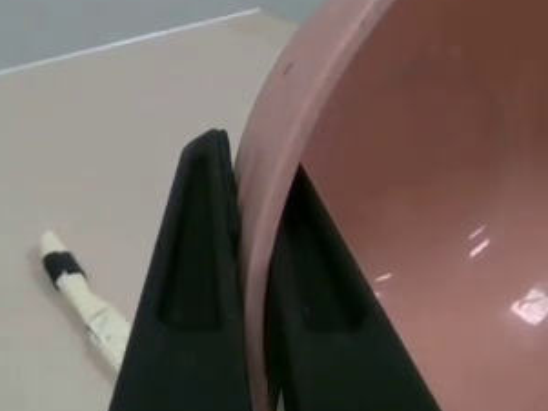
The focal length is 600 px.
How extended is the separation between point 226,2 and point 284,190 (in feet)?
2.78

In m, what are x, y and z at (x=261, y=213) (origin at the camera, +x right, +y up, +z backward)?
(-0.002, -0.001, -0.086)

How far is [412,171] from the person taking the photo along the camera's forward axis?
15.7 centimetres

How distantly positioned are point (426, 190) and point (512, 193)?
26 mm

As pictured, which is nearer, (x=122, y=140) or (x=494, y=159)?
(x=494, y=159)

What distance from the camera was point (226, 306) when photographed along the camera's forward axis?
79 millimetres

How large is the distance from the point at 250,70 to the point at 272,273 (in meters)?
0.71

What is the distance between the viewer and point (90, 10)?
2.381ft

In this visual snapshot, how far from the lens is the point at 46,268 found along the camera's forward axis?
16.65 inches

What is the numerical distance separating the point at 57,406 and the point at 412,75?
29.7 centimetres

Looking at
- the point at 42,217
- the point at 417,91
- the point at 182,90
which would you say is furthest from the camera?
the point at 182,90

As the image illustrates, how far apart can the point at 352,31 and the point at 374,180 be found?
0.233 ft

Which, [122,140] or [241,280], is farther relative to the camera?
[122,140]

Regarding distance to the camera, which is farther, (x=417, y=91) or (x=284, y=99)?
(x=417, y=91)

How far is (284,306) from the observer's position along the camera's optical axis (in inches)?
3.14

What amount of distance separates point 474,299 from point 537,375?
25 millimetres

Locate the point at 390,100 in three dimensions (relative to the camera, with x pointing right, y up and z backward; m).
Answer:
(0.027, 0.025, -0.144)

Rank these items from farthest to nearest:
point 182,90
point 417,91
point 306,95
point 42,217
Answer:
point 182,90
point 42,217
point 417,91
point 306,95

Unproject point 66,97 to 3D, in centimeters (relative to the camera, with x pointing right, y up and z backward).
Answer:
(-24.6, 12.9, -67.9)

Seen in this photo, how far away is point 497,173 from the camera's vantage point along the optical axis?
16.7 centimetres

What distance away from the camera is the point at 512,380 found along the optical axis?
16.6 centimetres

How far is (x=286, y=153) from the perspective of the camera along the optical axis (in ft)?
0.28

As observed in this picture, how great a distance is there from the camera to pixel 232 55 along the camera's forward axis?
0.80m
